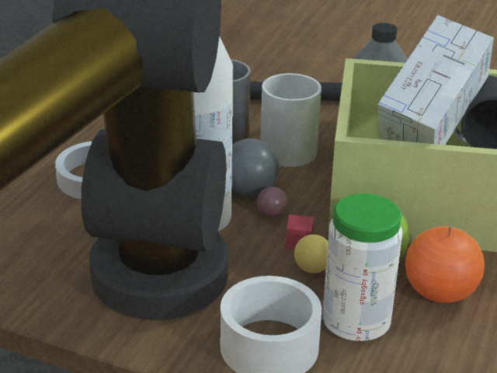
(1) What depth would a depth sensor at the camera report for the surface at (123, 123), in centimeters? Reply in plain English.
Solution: It's about 83.4 centimetres away.
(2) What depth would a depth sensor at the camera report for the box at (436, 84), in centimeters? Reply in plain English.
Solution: It's about 99.4 centimetres away.
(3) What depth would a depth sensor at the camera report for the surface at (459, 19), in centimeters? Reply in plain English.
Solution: It's about 157.2 centimetres away.
